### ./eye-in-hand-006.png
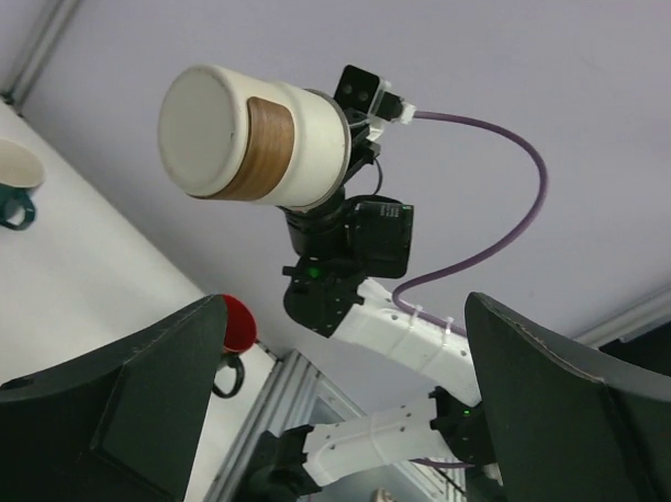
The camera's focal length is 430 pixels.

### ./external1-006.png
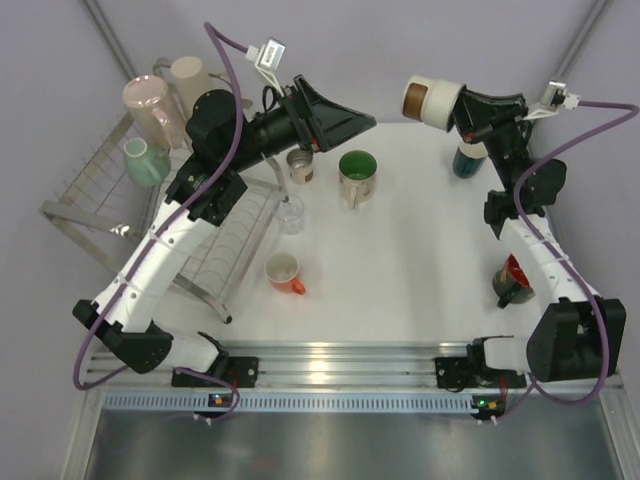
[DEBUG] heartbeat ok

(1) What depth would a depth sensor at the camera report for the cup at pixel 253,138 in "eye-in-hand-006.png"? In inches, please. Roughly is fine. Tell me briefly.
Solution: 8 in, roughly.
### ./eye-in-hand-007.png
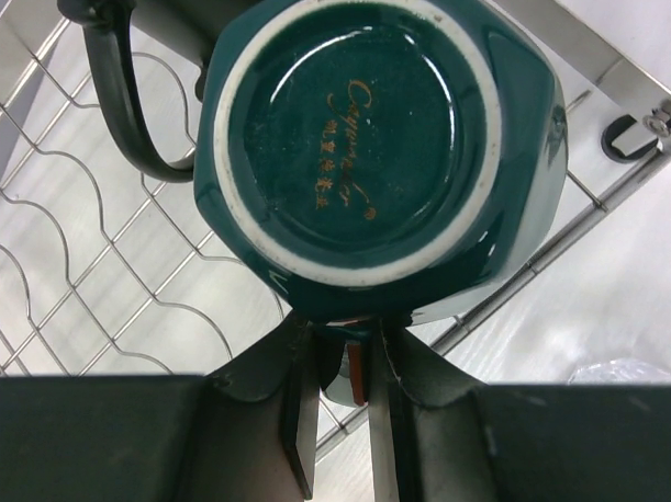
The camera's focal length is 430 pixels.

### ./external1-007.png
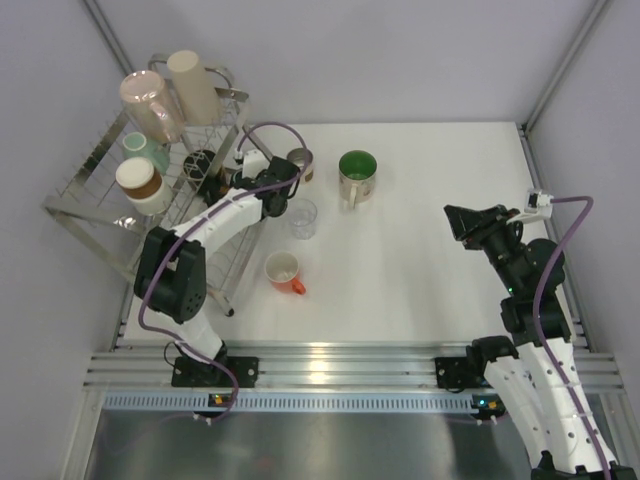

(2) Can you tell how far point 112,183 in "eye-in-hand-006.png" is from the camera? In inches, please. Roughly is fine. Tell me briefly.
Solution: Around 33 in.
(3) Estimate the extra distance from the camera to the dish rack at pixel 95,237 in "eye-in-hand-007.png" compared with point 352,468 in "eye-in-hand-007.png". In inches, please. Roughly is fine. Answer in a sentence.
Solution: The dish rack at pixel 95,237 in "eye-in-hand-007.png" sits 2 in further back.
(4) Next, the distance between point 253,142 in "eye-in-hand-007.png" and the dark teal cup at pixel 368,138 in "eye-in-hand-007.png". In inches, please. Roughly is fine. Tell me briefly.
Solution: ~1 in
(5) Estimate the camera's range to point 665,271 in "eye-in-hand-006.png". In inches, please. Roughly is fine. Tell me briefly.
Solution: About 27 in.
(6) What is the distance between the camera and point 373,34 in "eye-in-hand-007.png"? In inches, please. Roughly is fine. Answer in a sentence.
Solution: It's roughly 4 in from the lens.
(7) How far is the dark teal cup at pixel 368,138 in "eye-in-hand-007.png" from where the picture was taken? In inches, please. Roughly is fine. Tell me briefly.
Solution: 4 in from the camera.
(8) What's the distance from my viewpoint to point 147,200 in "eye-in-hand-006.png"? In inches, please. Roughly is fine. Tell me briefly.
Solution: 33 in, roughly.
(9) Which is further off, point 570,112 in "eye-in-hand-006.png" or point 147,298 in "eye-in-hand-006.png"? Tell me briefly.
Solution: Farther: point 147,298 in "eye-in-hand-006.png"
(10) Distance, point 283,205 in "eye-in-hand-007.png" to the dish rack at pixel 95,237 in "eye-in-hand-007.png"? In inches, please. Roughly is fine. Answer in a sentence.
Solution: I get 10 in.
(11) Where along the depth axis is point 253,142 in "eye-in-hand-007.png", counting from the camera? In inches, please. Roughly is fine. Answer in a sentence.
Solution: Its depth is about 4 in.
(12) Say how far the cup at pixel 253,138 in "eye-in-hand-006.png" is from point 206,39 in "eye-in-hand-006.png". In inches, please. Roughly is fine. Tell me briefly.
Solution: Around 23 in.
